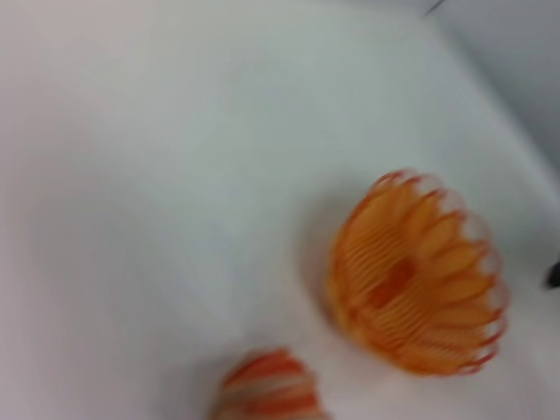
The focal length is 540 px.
Please tell me the depth of the bread @ [267, 399] as seen from the camera.
Answer:
9.7 inches
Give me the direct distance from the bread @ [267, 399] to pixel [82, 293].
Answer:
3.9 inches
Not the pixel distance, the real one: how far is pixel [170, 24] from pixel [509, 352]?
Answer:
14.7 inches
Pixel [82, 293] — depth?
Answer:
10.0 inches
How far away from the viewer does pixel [170, 24] sit?
Answer:
15.5 inches
does pixel [300, 257] sit further than 8 inches away from the lens
Answer:
yes
